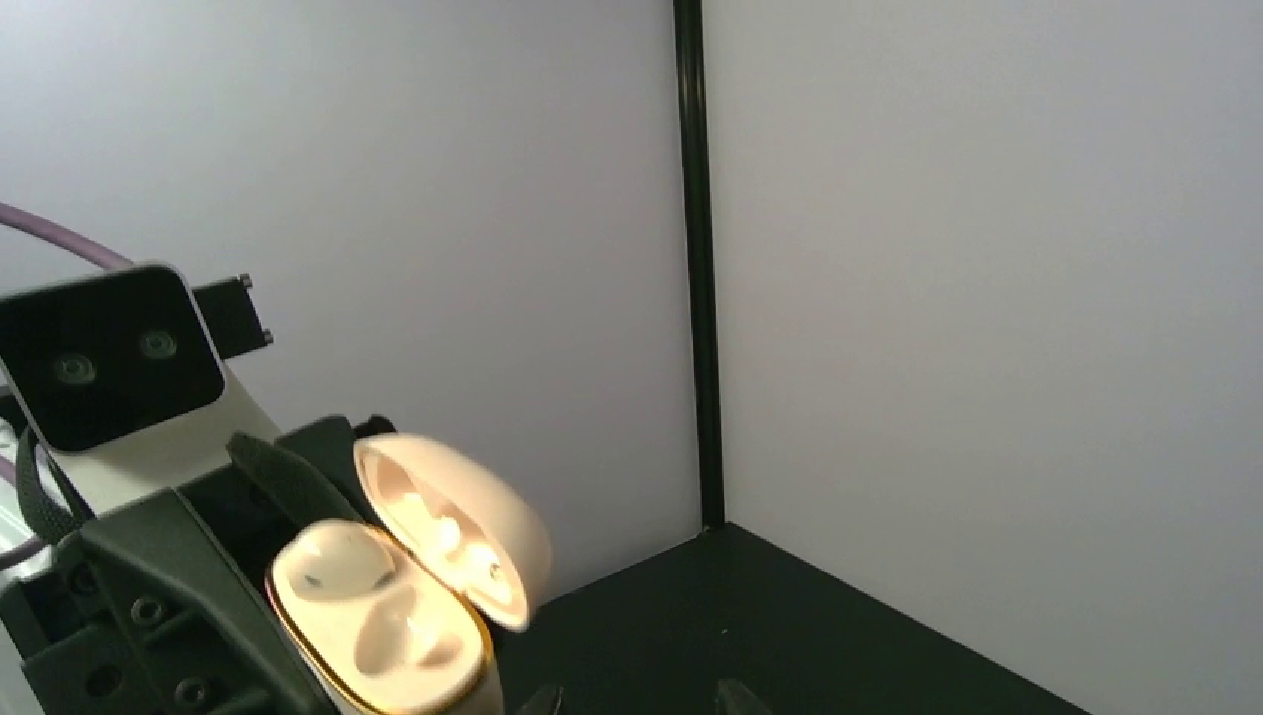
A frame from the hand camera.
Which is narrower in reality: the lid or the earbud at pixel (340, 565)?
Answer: the earbud
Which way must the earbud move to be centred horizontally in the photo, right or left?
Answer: right
